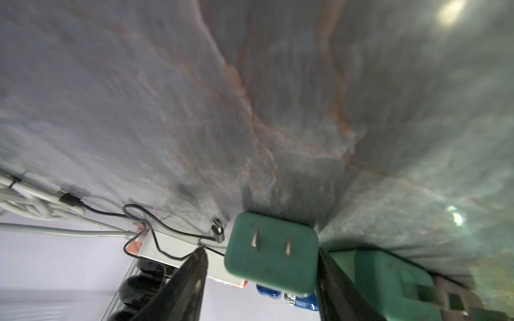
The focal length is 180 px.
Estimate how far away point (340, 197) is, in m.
0.065
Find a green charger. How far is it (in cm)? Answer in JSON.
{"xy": [273, 246], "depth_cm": 8.2}
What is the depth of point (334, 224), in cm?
8.5
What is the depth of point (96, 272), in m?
0.605
